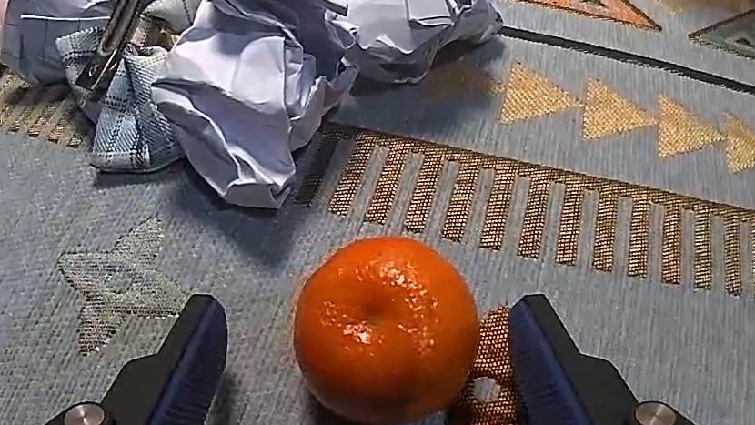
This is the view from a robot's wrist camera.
Input: Find which of the metal clip at (125, 25) and the tangerine at (384, 330) lies farther from the camera.
1) the tangerine
2) the metal clip
Output: 2
Input: Please check if the tangerine at (384, 330)'s width goes beyond 7.7 centimetres.
1) Yes
2) No
Output: 2
Input: I want to know how far the tangerine at (384, 330) is from the metal clip at (125, 25).
1) 13 centimetres
2) 60 centimetres
3) 28 centimetres
Output: 1
